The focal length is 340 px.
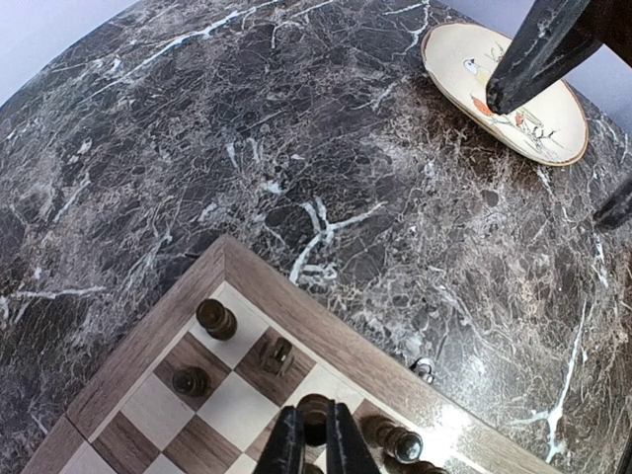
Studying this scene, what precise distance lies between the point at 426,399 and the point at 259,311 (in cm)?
10.1

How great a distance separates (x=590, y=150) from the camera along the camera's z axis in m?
0.285

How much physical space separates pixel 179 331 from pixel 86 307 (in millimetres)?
81

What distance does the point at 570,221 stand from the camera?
0.242 m

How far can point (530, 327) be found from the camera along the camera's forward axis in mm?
203

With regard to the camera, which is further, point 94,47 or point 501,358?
point 94,47

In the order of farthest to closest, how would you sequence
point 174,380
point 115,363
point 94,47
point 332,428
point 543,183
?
point 94,47 → point 543,183 → point 115,363 → point 174,380 → point 332,428

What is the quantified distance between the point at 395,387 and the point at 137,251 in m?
0.176

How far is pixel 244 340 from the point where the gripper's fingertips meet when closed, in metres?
0.080

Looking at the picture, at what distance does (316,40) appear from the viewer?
0.299m

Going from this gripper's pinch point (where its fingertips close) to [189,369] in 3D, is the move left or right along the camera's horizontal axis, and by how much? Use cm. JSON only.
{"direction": "left", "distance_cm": 5.6}

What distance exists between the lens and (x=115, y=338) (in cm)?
18.0

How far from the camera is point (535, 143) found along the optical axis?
0.850 feet

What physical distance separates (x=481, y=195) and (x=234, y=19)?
303 mm

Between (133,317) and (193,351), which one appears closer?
(193,351)

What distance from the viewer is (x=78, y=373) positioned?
168 mm

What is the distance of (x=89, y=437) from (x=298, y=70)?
0.314 m

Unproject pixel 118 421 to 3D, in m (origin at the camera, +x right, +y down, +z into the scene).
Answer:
(-0.099, 0.095, 0.140)

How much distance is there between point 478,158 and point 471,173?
20 mm

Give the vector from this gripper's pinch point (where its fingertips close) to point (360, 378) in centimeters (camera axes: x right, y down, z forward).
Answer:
(2.5, 1.7, 6.9)

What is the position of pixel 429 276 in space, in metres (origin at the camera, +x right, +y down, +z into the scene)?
(0.080, 0.025, 0.213)

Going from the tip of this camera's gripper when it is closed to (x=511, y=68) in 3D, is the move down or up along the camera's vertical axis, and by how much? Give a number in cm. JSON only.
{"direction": "up", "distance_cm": 9.8}

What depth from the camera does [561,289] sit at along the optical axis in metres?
0.216

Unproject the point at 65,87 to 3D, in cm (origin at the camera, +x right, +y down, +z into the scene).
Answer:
(-24.5, -15.3, 25.8)

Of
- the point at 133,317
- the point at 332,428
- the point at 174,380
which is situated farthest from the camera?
the point at 133,317

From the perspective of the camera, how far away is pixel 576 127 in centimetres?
26.3

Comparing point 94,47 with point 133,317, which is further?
point 94,47
